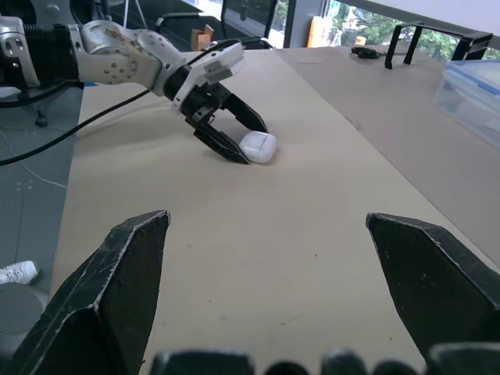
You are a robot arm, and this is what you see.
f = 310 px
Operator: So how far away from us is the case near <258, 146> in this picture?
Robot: 37.4cm
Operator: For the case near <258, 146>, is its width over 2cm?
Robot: yes
